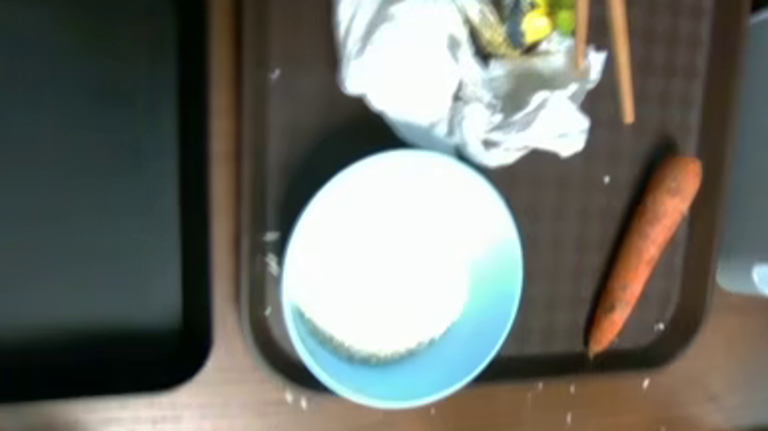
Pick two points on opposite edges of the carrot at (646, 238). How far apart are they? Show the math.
Real size ≈ 12.7 cm
Opposite edges: (589, 354), (687, 158)
Size in the image = √((687 − 589)² + (354 − 158)²) = 219 px
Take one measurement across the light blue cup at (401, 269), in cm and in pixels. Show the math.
Real size ≈ 12.1 cm
Opposite edges: (401, 150), (401, 408)
Size in the image = 408 − 150 = 258 px
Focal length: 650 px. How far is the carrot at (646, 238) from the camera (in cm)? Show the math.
Depth = focal length × real size / size in the image = 650 × 12.7 / 219 = 37.7 cm
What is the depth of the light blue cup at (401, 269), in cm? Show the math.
Depth = focal length × real size / size in the image = 650 × 12.1 / 258 = 30.5 cm
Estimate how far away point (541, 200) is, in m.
0.371
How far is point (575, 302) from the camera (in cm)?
39.3
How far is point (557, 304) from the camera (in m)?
0.389
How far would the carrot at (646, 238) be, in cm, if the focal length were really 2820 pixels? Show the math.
Depth = focal length × real size / size in the image = 2820 × 12.7 / 219 = 163.5 cm
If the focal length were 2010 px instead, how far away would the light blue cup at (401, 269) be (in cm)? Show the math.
Depth = focal length × real size / size in the image = 2010 × 12.1 / 258 = 94.3 cm
